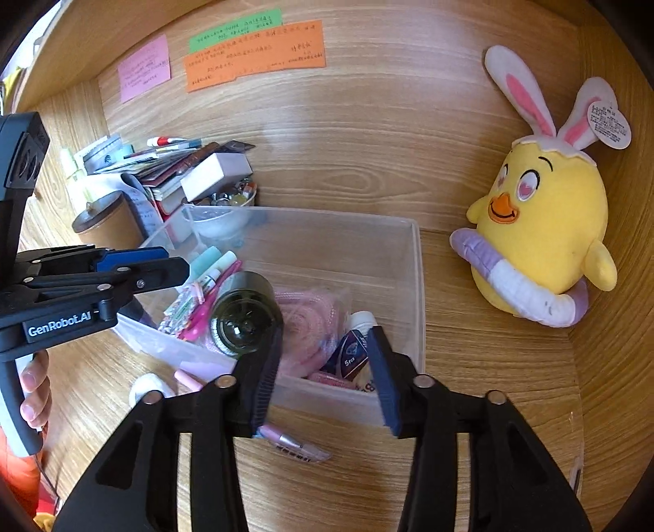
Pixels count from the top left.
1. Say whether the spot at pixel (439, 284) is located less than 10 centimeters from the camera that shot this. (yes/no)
No
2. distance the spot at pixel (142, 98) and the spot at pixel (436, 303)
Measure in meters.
As the crow flies, the spot at pixel (142, 98) to the spot at pixel (436, 303) is 0.542 meters.
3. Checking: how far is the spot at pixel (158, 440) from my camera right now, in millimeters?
The spot at pixel (158, 440) appears at a camera distance of 48 millimeters.
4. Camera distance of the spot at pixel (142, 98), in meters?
The spot at pixel (142, 98) sits 0.275 meters from the camera.
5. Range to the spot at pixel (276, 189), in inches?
Measured from the camera, the spot at pixel (276, 189) is 13.7 inches away.
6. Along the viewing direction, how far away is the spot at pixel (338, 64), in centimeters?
The spot at pixel (338, 64) appears at a camera distance of 21.3 centimeters.
